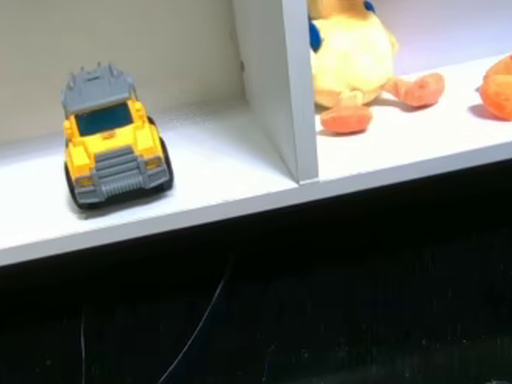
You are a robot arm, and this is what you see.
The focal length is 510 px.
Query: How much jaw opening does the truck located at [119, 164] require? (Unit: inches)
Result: 2.0 inches
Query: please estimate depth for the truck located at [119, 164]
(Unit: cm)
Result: 28.6 centimetres
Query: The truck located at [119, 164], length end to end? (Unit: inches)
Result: 3.1 inches
